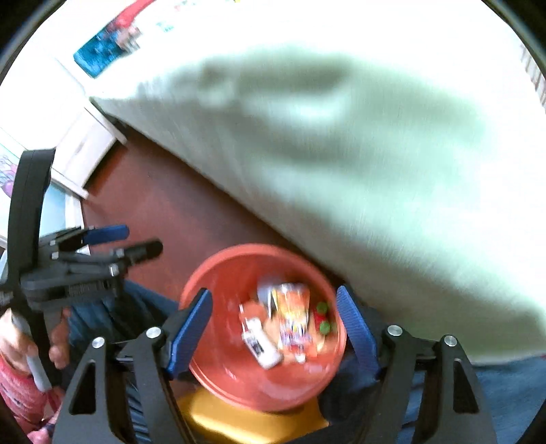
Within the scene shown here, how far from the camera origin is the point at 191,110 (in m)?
0.162

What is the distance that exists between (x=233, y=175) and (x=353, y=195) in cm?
15.7

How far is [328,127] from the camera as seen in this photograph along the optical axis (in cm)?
8.9

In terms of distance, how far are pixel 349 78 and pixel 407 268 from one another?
0.351 feet

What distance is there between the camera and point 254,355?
36.5 cm

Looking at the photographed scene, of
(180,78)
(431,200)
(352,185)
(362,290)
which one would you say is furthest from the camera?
(362,290)

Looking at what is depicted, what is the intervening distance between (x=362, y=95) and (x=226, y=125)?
11.3 centimetres

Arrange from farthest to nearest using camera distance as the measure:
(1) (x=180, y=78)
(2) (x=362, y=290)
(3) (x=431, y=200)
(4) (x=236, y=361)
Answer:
(4) (x=236, y=361), (2) (x=362, y=290), (1) (x=180, y=78), (3) (x=431, y=200)

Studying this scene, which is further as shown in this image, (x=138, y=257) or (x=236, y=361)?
(x=236, y=361)

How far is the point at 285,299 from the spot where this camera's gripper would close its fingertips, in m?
0.220

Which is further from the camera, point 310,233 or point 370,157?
point 310,233

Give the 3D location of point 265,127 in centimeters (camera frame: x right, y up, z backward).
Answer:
(-0.6, 6.8, -11.8)

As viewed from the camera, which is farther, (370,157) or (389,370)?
(370,157)

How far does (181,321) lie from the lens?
0.082 meters

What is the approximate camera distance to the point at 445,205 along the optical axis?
0.227ft

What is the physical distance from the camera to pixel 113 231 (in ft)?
0.626

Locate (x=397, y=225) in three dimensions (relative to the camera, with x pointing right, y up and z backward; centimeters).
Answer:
(6.2, 0.6, -9.4)

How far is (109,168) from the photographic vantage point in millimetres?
1045

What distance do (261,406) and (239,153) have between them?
0.981 feet

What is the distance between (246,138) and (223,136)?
0.036 metres

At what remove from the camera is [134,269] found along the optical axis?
2.211 ft

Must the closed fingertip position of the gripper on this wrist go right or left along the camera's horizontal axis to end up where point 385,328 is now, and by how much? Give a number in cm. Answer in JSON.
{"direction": "right", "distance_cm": 4.5}

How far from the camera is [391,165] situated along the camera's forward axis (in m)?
0.078

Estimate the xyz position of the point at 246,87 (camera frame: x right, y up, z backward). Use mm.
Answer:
(-17, 89, -101)

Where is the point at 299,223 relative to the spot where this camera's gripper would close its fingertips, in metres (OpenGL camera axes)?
(0.021, 0.049, -0.061)

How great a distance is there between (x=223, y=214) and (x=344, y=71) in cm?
60.0

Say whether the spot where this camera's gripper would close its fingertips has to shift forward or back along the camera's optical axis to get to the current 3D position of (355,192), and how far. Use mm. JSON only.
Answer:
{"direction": "back", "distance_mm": 27}
